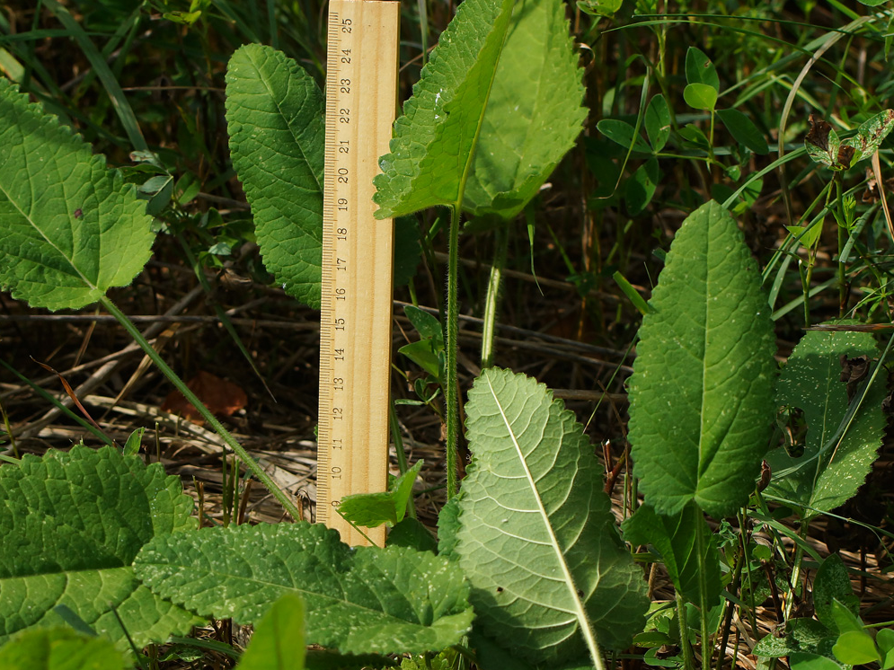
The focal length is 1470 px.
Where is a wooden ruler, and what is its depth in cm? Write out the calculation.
Pixel: (356, 261)
Opposite edges: (348, 542), (360, 3)
Span in the image = √((360 − 348)² + (542 − 3)²) = 539 px
True span ≈ 18.2 cm
Distance = focal length × true span ÷ span in the image = 1470 × 18.2 ÷ 539 = 49.6 cm
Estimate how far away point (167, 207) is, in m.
0.54
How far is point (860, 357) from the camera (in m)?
0.45
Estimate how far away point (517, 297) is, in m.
0.60
